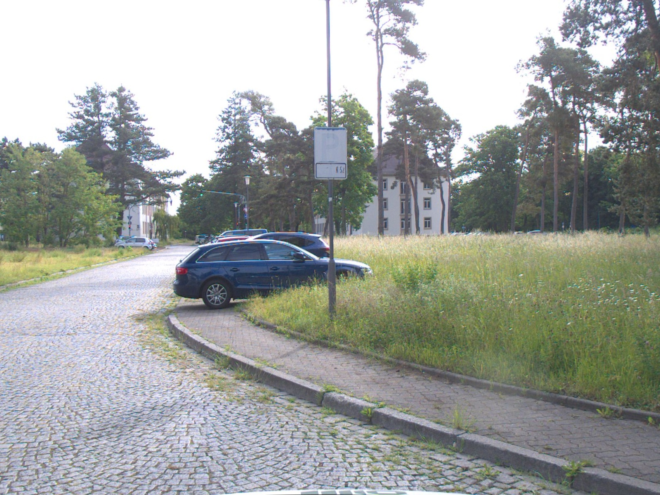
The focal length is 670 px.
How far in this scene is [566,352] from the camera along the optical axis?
6.79m

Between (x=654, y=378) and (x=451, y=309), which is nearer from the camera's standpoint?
(x=654, y=378)

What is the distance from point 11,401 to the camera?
20.4 feet

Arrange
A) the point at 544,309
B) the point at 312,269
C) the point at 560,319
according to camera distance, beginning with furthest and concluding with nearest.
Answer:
the point at 312,269 > the point at 544,309 > the point at 560,319

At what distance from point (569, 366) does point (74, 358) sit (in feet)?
19.6

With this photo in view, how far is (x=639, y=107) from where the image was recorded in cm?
2830

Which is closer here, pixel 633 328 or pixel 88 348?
pixel 633 328

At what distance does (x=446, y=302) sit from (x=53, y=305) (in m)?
10.6

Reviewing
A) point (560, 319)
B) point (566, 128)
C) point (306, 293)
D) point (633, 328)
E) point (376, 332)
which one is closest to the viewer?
point (633, 328)

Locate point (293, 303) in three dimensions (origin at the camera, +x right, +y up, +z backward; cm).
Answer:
(-62, -93, -1155)

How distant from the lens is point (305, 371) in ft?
24.4

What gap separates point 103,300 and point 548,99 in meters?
59.2

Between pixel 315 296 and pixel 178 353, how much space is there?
10.4 ft

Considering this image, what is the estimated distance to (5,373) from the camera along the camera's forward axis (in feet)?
25.0

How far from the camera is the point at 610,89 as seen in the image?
27626 millimetres

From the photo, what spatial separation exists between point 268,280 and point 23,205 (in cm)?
6285

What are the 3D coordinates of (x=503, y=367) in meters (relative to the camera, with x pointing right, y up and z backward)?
(1.74, -1.15, -6.72)

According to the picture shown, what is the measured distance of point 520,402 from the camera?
19.8 ft

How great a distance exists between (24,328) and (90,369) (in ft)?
14.2

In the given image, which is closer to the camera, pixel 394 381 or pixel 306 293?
pixel 394 381

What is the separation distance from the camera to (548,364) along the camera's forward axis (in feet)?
21.9

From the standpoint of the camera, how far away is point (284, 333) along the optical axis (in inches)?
398

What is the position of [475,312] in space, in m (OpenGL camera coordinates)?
(1.86, -0.80, -8.56)
